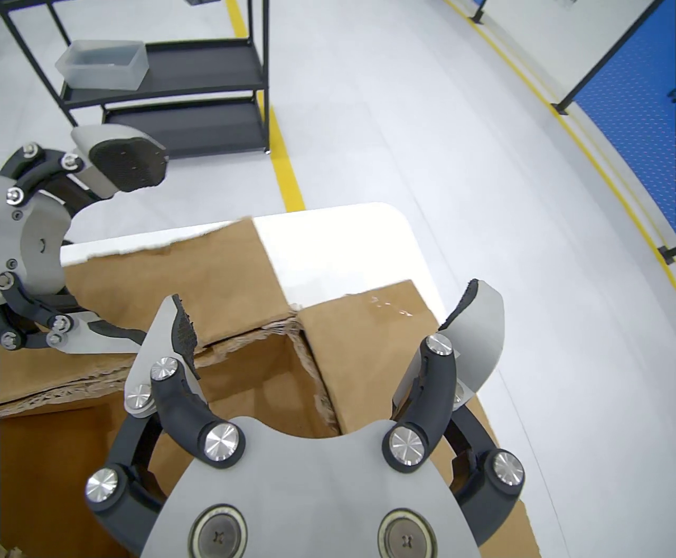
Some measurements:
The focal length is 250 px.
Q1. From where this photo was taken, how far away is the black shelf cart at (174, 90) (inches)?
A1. 33.9 inches.

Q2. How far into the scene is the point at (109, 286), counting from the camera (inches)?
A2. 8.2 inches.

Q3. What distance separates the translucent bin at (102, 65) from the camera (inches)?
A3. 30.4 inches.

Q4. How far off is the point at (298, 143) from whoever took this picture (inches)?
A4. 52.2 inches.

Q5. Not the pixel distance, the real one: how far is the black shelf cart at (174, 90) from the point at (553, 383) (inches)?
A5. 77.3 inches.

